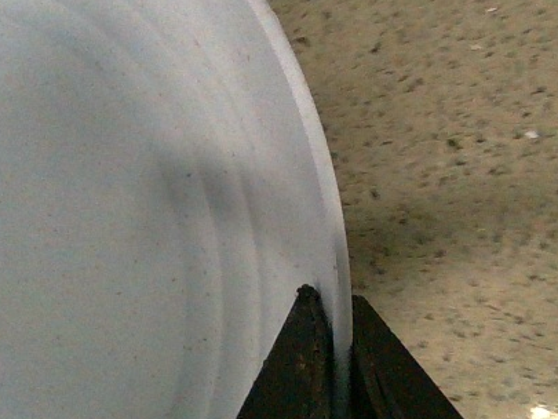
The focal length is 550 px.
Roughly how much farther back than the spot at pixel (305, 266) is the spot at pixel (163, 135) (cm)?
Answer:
About 2.1 cm further away.
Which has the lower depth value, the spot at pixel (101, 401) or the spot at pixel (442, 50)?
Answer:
The spot at pixel (101, 401) sits closer.
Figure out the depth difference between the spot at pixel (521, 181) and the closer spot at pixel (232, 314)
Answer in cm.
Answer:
2.6 cm.
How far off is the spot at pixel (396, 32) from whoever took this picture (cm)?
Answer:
Close to 14.9 cm.
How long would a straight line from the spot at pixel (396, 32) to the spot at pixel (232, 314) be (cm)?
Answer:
Looks like 8.8 cm.
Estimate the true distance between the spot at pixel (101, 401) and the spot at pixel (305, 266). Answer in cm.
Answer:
They're about 6.1 cm apart.
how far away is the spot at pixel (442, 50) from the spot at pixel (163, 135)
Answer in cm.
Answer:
It's about 8.0 cm.
